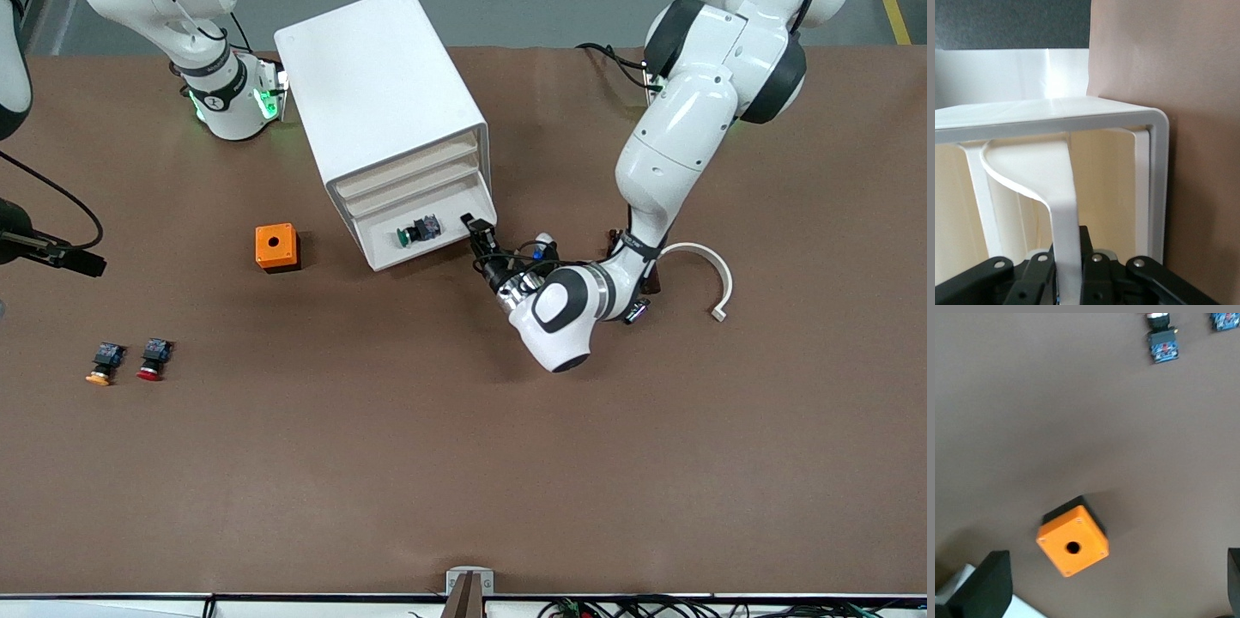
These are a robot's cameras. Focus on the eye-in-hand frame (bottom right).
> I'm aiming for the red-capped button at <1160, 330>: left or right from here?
Right.
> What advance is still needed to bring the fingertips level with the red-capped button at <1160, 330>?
~0.339 metres.
